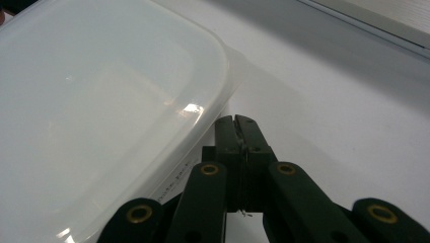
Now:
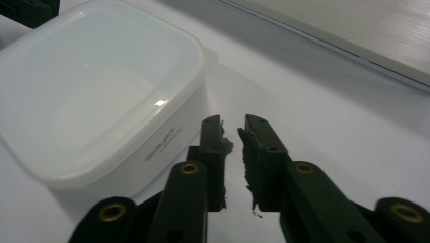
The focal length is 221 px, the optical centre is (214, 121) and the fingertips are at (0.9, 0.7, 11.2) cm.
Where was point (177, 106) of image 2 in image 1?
[204, 132]
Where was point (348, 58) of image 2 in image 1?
[410, 50]
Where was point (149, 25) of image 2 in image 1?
[156, 15]
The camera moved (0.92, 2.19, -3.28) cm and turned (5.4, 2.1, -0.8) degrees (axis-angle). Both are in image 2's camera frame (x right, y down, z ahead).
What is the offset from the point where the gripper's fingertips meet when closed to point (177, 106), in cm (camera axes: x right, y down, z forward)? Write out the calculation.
Same point in image 1: (204, 132)
Lens distortion: small
Corrected for the turn = (204, 132) rotated by (-5.4, -2.1, 0.8) degrees = (195, 153)
Parallax in y = 153 - 106 = 47 px
Pixels from centre = 153 - 121 = 32 px
Depth = (focal length * move down - pixels from centre * move ahead) / parallax = (221 * 2.19 - 32 * (-3.28)) / 47 = (483.99 - (-104.96)) / 47 = 588.95 / 47 = 12.5 cm
Right of the camera = (x - centre x) * depth / focal length = (177 - 214) * 12.5 / 221 = -2.1 cm
Down from the camera = (y - centre y) * depth / focal length = (106 - 121) * 12.5 / 221 = -0.8 cm
Offset = (right, down, depth) - fingertips = (-2.1, -0.8, 12.5) - (0.9, 0.7, 11.2) = (-3.0, -1.5, 1.3) cm
Between the fingers? no
